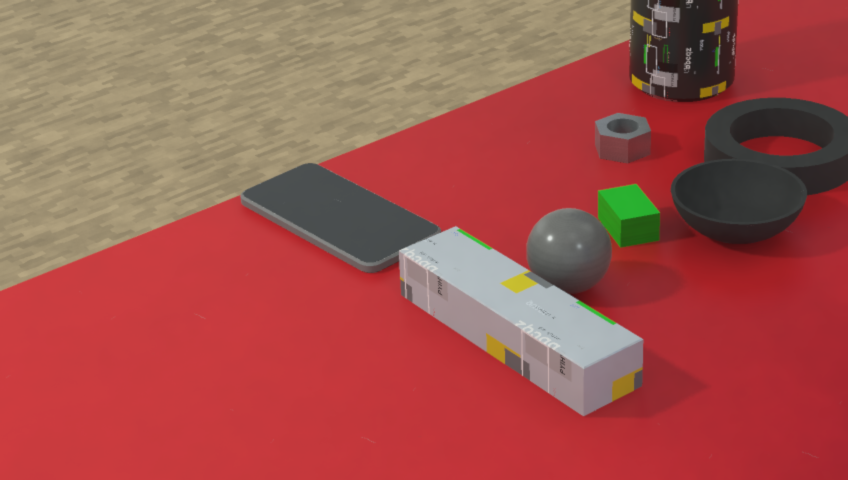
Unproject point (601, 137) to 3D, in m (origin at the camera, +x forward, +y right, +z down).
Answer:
(1.430, 0.132, -0.076)

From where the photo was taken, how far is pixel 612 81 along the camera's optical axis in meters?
1.553

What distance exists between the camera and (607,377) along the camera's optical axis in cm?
115.7

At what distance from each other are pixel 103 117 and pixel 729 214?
1856mm

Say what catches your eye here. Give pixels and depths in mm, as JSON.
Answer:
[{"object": "bowl", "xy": [738, 199], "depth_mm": 1365}, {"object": "ball", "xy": [569, 250], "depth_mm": 1242}]

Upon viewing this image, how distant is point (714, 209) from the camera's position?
4.461 ft

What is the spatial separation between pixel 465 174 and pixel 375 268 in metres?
0.151

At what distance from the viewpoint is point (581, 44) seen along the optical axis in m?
3.222

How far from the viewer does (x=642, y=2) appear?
1487mm

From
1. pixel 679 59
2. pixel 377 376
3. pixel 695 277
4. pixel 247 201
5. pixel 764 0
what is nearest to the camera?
pixel 377 376

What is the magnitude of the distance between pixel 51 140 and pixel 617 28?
975mm

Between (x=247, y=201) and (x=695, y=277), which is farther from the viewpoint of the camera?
(x=247, y=201)

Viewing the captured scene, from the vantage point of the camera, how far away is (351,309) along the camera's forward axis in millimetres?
1271

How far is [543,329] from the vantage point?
3.859 feet

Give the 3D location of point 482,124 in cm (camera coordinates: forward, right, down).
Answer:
(149.6, 4.6, -9.0)

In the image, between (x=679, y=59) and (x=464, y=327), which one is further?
(x=679, y=59)

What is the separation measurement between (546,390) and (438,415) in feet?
0.229

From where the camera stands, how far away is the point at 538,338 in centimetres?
116.8
